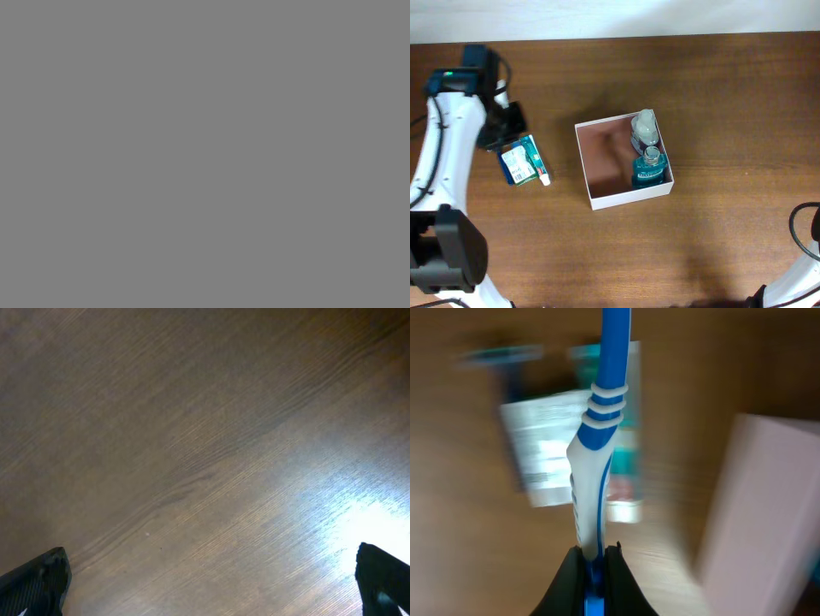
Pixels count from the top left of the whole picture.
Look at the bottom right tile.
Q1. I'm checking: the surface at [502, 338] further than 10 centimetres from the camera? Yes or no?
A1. yes

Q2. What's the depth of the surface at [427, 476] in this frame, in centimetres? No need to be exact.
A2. 23 centimetres

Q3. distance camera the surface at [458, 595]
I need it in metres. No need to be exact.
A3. 0.27 metres

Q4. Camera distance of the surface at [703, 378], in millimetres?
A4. 231 millimetres

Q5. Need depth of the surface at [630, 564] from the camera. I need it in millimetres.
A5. 286 millimetres

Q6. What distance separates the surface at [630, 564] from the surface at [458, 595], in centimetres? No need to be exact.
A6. 18 centimetres

